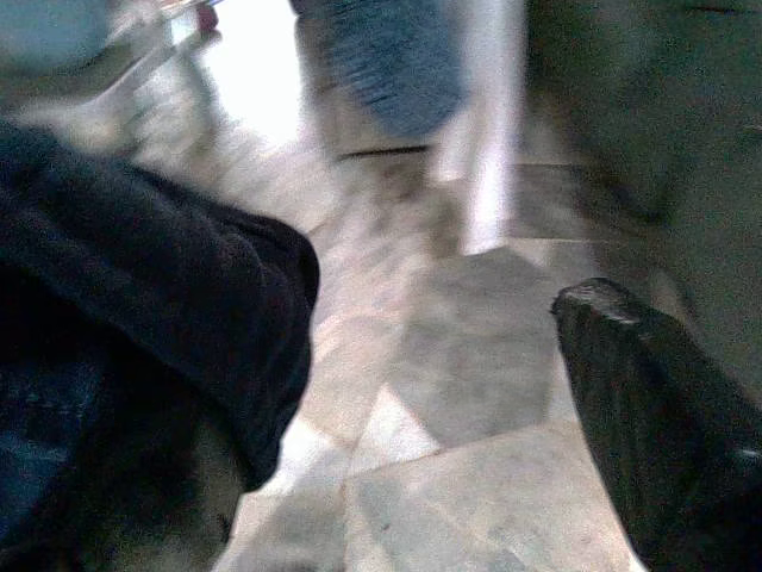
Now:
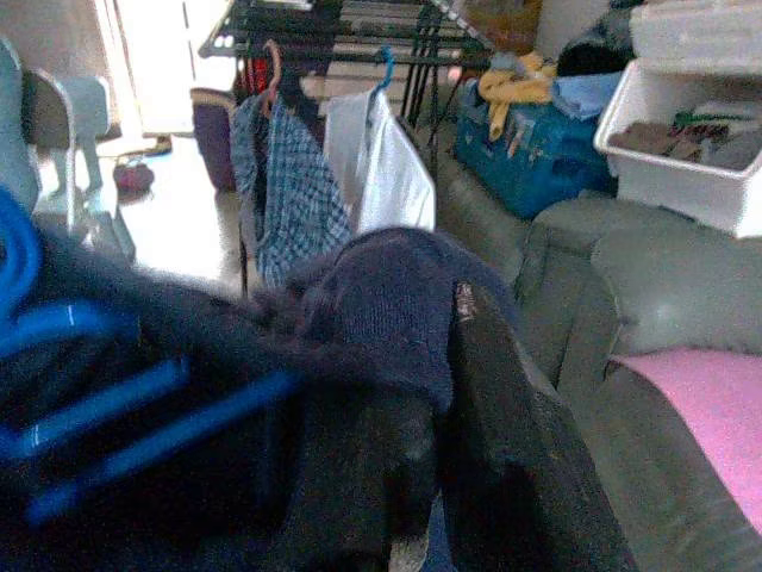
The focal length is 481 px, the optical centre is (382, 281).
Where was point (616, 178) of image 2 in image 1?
out of view
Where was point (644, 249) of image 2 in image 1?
out of view
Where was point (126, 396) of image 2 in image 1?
moved
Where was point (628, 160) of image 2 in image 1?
out of view
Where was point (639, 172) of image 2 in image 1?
out of view
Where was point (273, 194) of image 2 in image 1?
out of view
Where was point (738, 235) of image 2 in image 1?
out of view
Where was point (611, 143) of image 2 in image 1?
out of view
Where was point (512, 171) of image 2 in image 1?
out of view
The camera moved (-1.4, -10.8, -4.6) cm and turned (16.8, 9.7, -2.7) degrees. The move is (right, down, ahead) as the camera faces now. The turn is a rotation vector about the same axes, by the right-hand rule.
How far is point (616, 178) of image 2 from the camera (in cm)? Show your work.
Match in image 1: out of view, so can't triangulate
Depth by eye ~ 105.0 cm
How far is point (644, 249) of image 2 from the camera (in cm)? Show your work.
Match in image 1: out of view, so can't triangulate
Depth by eye ~ 81.1 cm
